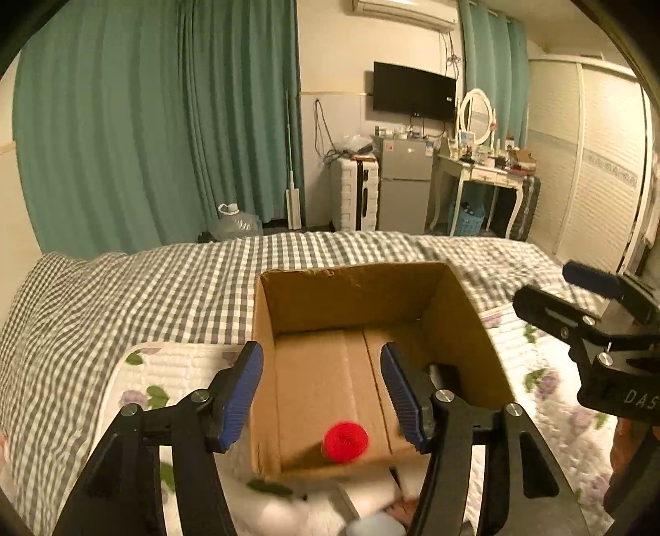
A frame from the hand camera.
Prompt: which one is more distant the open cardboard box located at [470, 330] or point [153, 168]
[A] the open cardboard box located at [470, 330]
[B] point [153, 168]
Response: B

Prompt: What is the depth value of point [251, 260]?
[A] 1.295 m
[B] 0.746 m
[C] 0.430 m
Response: C

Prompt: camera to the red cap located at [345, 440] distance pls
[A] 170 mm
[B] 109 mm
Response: A

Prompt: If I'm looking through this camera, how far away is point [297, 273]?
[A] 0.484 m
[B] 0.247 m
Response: B

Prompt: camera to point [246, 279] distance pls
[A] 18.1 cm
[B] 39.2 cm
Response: B

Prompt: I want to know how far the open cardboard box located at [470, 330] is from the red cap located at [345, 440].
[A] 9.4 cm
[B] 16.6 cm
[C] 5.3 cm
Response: B

